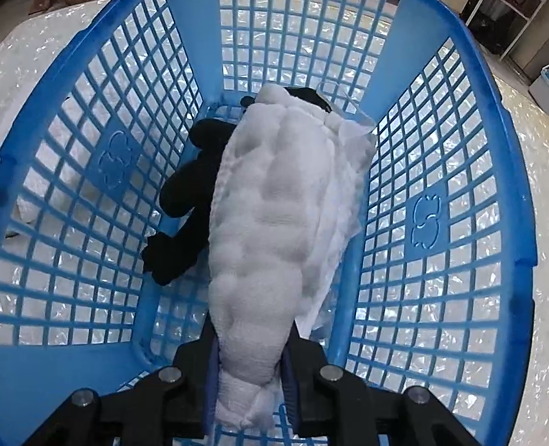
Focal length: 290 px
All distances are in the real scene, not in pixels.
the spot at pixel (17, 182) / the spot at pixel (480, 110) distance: 18.3 cm
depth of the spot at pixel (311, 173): 9.9 cm
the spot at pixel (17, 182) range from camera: 5.5 cm
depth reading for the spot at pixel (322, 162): 10.3 cm
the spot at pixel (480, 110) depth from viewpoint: 10.7 cm
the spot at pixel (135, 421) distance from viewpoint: 4.5 cm
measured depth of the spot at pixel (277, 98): 10.8 cm
